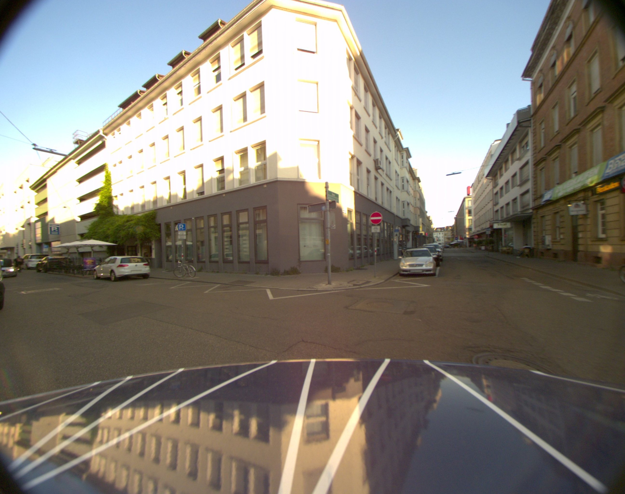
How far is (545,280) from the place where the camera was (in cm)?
988

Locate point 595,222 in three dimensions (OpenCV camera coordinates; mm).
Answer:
(15410, -1492, 11984)

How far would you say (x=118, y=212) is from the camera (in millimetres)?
22361

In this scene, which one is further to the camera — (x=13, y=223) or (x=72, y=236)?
(x=13, y=223)

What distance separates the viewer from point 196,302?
711 cm

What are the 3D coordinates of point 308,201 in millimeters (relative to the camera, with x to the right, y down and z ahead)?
(-303, -2640, 12008)

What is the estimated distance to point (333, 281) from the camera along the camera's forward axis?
34.0 ft

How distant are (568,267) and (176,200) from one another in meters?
26.5

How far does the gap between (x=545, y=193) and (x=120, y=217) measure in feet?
122

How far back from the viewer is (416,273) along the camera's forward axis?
1057 cm

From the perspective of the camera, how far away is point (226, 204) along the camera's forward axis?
13856mm

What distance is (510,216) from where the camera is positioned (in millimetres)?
26027

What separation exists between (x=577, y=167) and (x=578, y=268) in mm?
6088

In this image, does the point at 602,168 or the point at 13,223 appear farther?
the point at 13,223

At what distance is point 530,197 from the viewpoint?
20.5 m

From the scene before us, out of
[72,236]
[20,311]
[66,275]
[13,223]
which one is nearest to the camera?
[20,311]

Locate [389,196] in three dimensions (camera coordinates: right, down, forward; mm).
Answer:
(8059, -5599, 23371)

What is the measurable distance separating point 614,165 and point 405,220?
19.8m

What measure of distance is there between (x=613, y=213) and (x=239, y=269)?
761 inches

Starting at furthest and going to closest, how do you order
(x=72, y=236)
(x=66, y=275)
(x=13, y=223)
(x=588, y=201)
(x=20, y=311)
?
(x=13, y=223) > (x=72, y=236) > (x=66, y=275) > (x=588, y=201) > (x=20, y=311)

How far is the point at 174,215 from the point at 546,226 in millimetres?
29355

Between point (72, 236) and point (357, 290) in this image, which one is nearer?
point (357, 290)

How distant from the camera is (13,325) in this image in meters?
5.69
